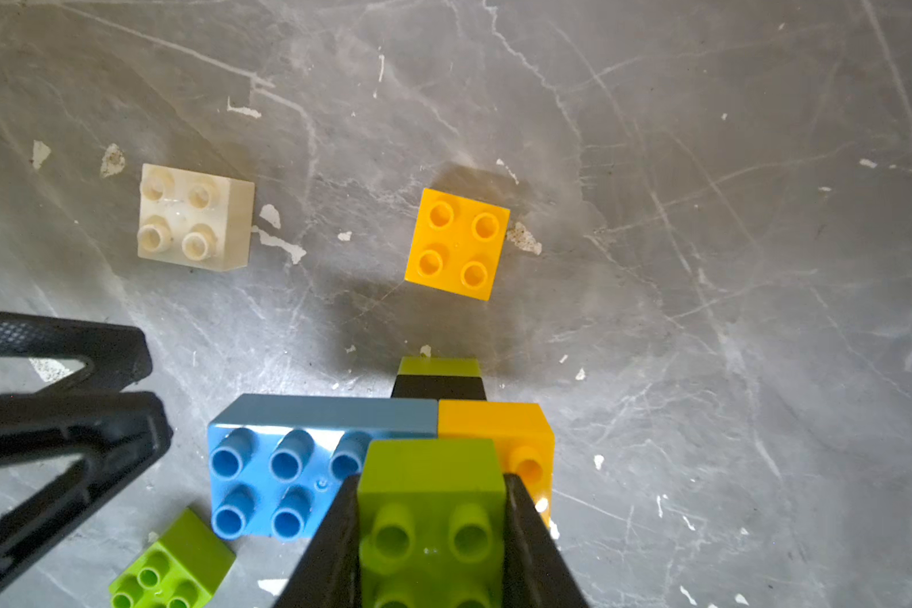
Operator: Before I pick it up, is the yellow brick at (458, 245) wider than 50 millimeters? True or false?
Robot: False
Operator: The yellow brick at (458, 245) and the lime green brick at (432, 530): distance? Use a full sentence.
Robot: The distance separating the yellow brick at (458, 245) and the lime green brick at (432, 530) is roughly 0.082 meters.
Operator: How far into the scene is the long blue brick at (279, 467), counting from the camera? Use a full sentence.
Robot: The long blue brick at (279, 467) is at a depth of 0.104 meters.
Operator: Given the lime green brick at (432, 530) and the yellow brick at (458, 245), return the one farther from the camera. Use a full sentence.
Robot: When the lime green brick at (432, 530) and the yellow brick at (458, 245) are compared by camera distance, the farther is the yellow brick.
